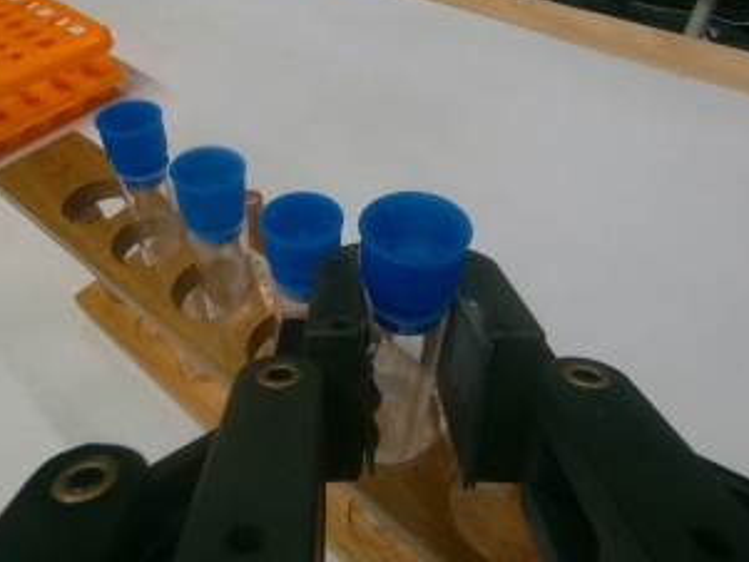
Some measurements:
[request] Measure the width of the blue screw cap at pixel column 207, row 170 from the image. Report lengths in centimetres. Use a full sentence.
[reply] To grasp the blue screw cap at pixel column 207, row 170, the gripper must open about 1.4 centimeters.
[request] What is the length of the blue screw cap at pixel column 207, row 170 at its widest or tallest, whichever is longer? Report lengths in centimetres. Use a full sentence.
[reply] A ruler laid along the blue screw cap at pixel column 207, row 170 would read about 2.1 centimeters.
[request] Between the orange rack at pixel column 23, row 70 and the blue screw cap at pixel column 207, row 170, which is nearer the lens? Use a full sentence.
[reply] Measured from the camera, the closer of the blue screw cap at pixel column 207, row 170 and the orange rack at pixel column 23, row 70 is the blue screw cap.
